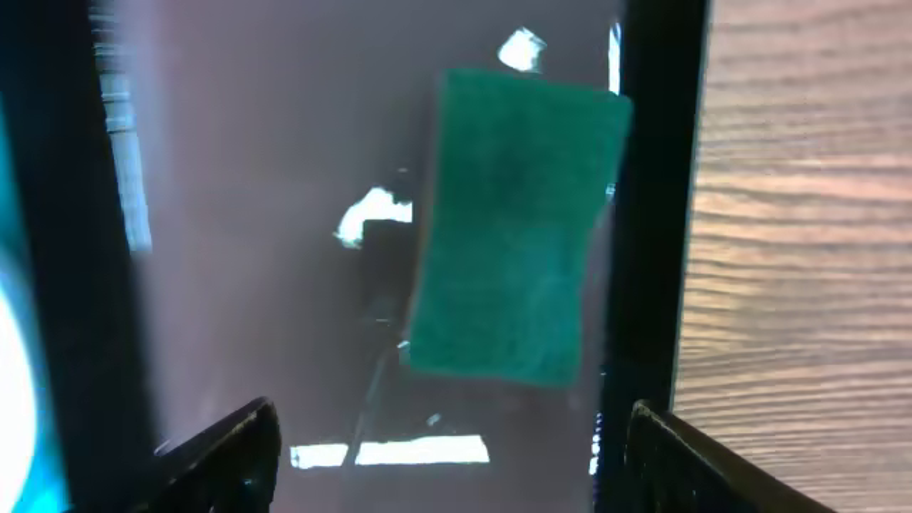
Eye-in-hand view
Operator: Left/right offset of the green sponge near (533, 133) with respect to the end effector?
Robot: My estimate is 0.02 meters right.
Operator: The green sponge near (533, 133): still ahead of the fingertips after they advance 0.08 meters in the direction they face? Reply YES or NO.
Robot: NO
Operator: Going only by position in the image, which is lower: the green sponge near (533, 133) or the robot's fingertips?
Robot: In the image, the robot's fingertips appear lower than the green sponge near (533, 133).
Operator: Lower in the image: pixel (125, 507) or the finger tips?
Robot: Pixel (125, 507) is lower in the image.
